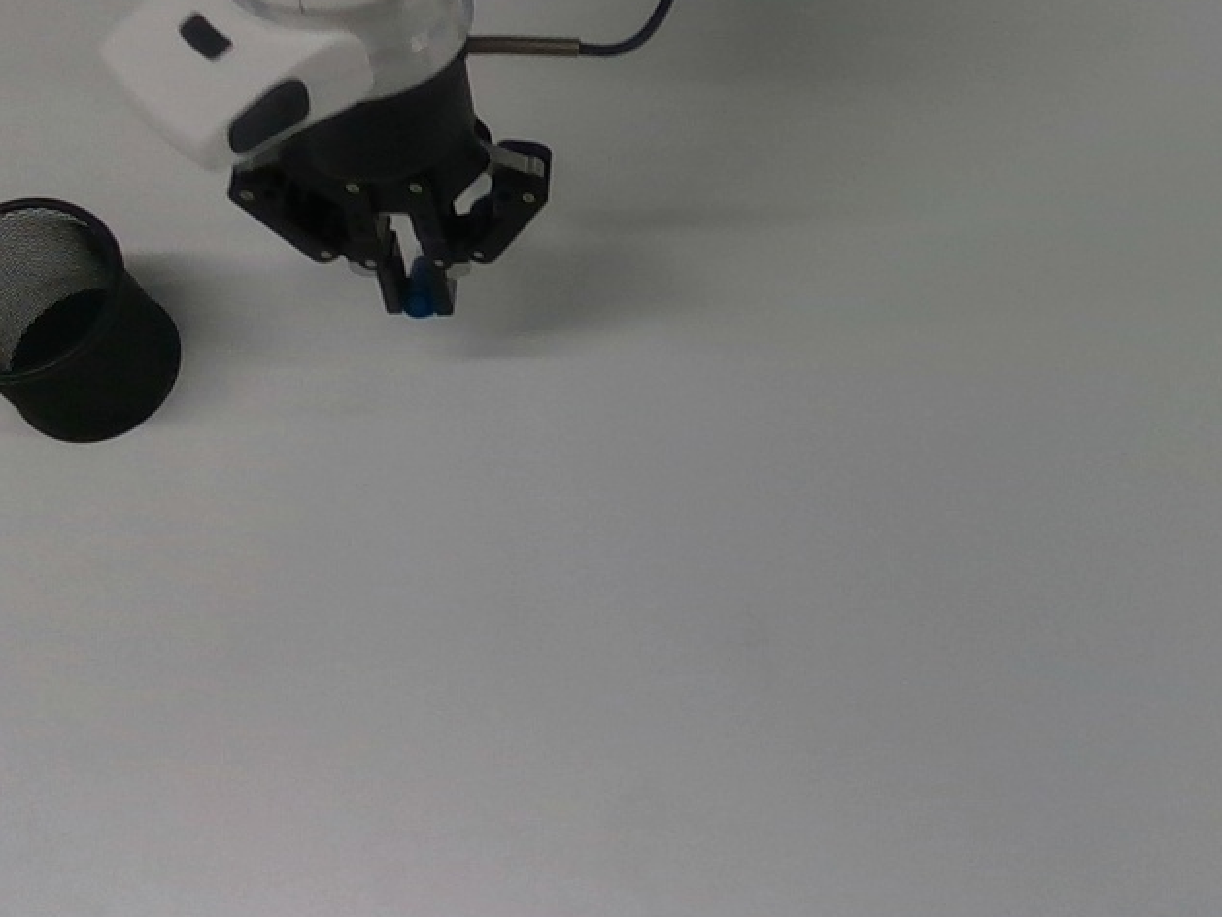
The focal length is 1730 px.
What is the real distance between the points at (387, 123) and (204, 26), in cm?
7.7
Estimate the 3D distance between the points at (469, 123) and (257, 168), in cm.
9.7
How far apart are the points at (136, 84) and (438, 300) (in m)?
0.212
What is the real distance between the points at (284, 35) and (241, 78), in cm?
2.1
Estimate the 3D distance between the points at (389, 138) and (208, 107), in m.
0.081
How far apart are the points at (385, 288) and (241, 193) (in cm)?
8.5
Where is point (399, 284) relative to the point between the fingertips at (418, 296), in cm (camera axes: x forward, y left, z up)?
-1.0, 0.6, 0.6
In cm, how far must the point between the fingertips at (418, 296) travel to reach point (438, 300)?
2.0
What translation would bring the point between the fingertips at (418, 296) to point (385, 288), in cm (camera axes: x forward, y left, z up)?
-2.4, 0.9, 0.4
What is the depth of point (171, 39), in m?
0.605
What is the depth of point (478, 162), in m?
0.712
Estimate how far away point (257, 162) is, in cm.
72.1
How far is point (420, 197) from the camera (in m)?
0.713
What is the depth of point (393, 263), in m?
0.777
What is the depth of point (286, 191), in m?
0.726
